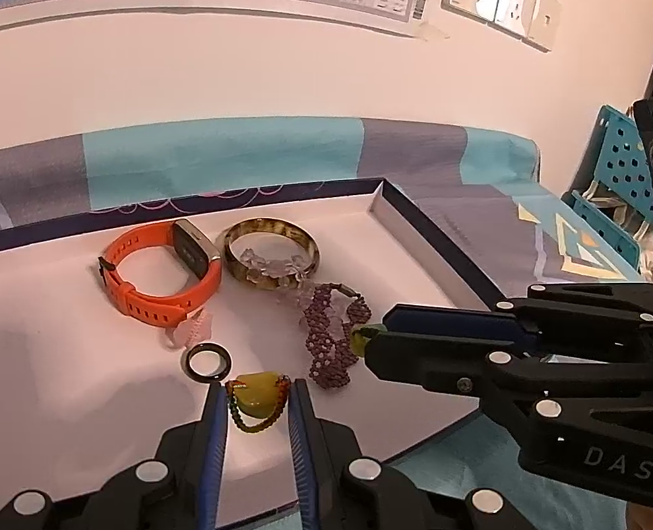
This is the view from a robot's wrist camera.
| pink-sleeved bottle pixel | Not in frame. |
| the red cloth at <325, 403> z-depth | No red cloth in view. |
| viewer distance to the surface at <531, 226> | 0.404 m. |
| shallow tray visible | Yes. |
